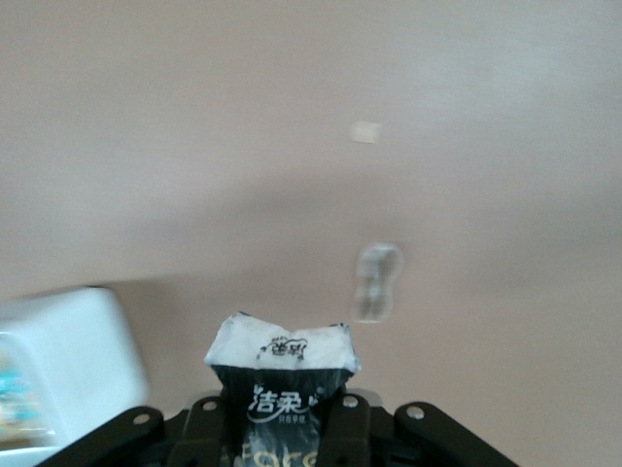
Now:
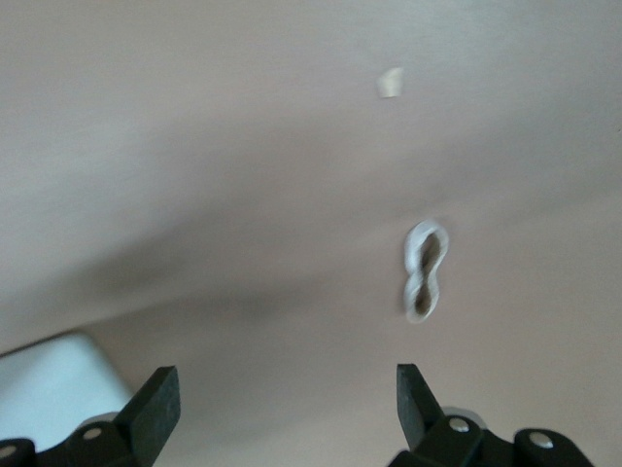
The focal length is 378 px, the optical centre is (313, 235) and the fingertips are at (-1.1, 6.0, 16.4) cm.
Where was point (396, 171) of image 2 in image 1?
[364, 199]
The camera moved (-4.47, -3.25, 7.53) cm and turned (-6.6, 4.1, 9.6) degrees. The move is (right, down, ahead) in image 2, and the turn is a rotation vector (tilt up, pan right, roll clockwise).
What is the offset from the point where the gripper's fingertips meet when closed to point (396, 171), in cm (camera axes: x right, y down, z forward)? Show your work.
In image 1: (364, 199)
Lens distortion: small
With the camera's turn undone = (364, 199) rotated by (6.6, -4.1, -9.6) degrees = (327, 149)
Parallax in x = 327 - 396 = -69 px
Pixels from centre = 327 - 313 = 14 px
Depth = (focal length * move right - pixels from centre * move ahead) / parallax = (378 * (-4.47) - 14 * 7.53) / (-69) = (-1689.66 - 105.42) / (-69) = -1795.08 / (-69) = 26.0 cm
Right of the camera = (x - centre x) * depth / focal length = (396 - 313) * 26.0 / 378 = 5.7 cm
Down from the camera = (y - centre y) * depth / focal length = (171 - 235) * 26.0 / 378 = -4.4 cm
Offset = (right, down, depth) - fingertips = (5.7, -4.4, 26.0) - (-1.1, 6.0, 16.4) = (6.8, -10.4, 9.6) cm
Between the fingers? no
